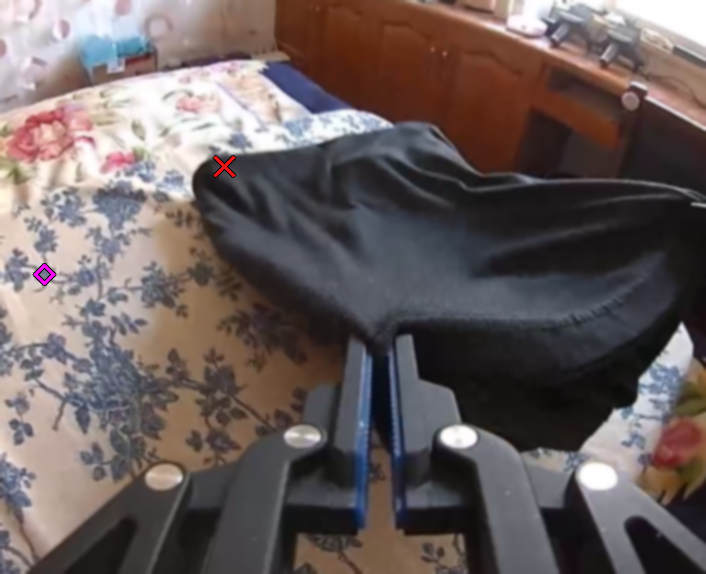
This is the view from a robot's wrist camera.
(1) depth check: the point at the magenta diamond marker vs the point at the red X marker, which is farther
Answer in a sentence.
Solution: That would be the point at the red X marker.
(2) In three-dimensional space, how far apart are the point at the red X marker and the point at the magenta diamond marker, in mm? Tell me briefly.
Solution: roughly 177 millimetres
